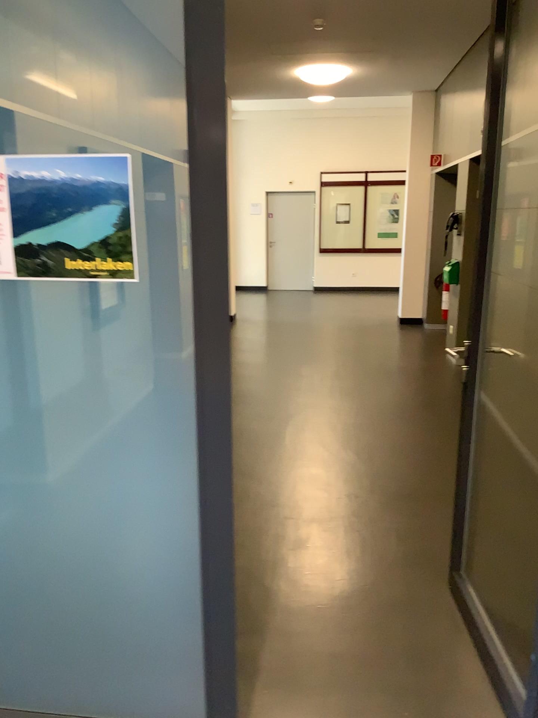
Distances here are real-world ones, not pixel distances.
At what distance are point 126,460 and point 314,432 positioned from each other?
286 cm

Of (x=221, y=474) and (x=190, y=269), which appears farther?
(x=221, y=474)

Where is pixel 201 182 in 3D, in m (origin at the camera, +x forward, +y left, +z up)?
(1.35, 0.15, 0.38)

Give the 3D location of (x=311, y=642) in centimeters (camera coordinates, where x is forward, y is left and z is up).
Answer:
(222, -16, -108)

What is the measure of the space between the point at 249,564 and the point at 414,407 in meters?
2.57

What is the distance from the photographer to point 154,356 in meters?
1.51

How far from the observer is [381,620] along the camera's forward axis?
2.35 metres

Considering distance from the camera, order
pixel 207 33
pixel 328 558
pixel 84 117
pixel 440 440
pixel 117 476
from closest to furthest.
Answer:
pixel 207 33, pixel 84 117, pixel 117 476, pixel 328 558, pixel 440 440

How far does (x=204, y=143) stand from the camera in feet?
4.40

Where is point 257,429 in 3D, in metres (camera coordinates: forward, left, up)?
(4.38, 0.07, -0.57)

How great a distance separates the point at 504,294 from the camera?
2.26m

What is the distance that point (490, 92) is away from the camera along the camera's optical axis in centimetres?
213

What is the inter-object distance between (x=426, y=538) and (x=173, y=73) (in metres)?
2.45

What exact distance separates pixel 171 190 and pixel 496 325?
56.9 inches

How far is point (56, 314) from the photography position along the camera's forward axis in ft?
4.96

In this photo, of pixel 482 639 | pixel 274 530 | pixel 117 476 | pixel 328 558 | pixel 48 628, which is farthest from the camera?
pixel 274 530

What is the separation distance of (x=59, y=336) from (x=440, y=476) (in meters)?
2.76

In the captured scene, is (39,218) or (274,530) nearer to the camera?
(39,218)

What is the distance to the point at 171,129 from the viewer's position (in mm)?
1365

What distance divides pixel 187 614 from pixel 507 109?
1.93 m

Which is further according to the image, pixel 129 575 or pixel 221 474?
pixel 129 575

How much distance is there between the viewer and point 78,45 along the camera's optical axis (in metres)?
1.36

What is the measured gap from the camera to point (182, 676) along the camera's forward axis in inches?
67.6
